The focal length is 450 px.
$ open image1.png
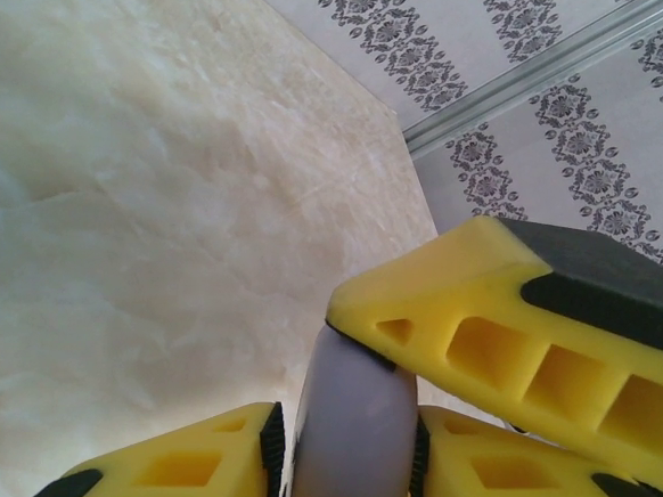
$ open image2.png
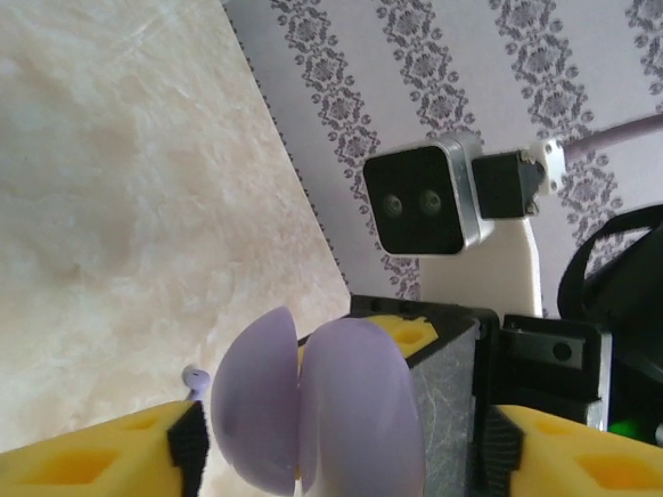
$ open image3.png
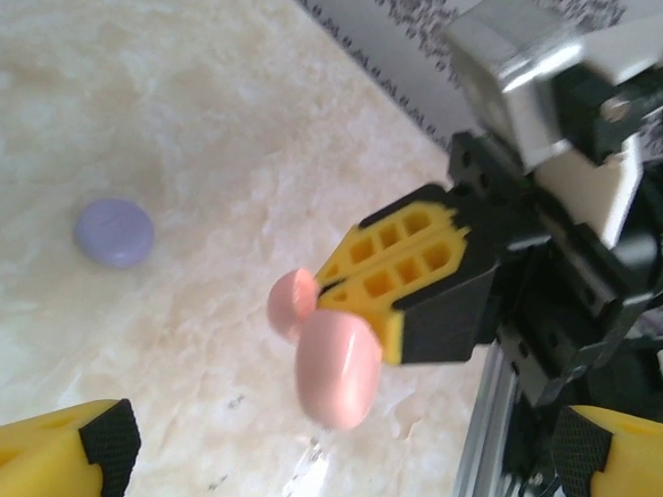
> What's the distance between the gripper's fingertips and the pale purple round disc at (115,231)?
approx 26.4 centimeters
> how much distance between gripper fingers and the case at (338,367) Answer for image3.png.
About 4.2 centimeters straight-line.
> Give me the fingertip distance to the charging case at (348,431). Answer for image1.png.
The fingertips are 2.3 centimeters from the charging case at (348,431).
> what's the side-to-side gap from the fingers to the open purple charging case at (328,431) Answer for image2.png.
Just about 0.3 centimeters to the left.
